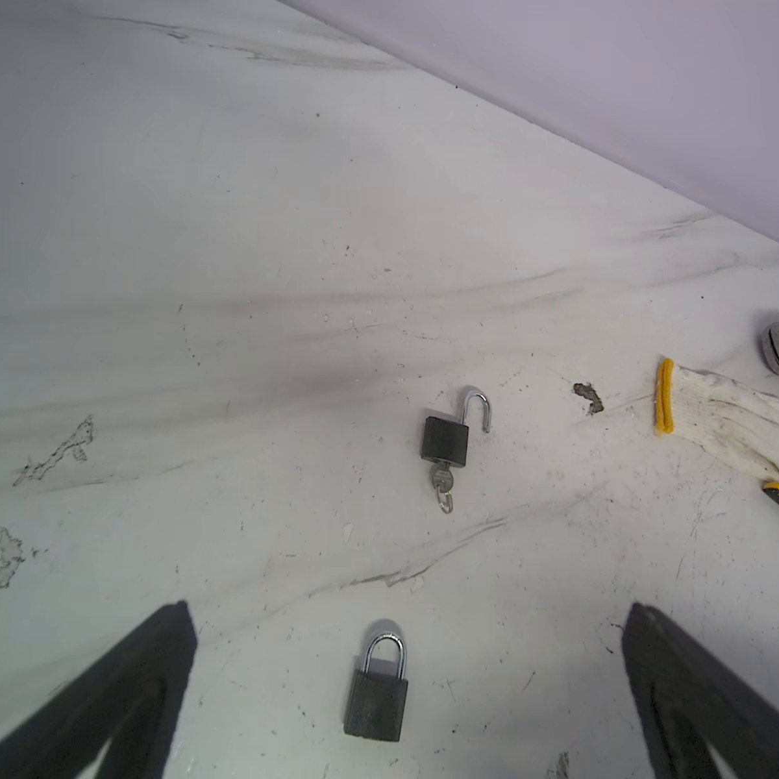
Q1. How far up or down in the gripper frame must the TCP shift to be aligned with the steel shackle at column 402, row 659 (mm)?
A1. Down by 172 mm.

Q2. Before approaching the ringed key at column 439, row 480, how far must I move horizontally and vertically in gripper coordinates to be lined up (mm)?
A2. Right by 22 mm; down by 107 mm.

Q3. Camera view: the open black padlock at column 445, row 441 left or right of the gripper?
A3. Right.

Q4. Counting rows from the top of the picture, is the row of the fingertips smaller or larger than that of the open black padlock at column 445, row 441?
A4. Larger.

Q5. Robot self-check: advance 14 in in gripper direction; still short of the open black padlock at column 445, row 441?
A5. No.

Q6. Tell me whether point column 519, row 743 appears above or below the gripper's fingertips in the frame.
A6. Below.

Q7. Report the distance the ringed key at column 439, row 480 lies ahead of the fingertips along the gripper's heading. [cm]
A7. 18.4 cm.

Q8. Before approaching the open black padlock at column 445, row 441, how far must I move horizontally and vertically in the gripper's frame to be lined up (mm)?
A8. Right by 26 mm; down by 85 mm.

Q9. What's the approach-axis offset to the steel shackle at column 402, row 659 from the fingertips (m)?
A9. 0.106 m.

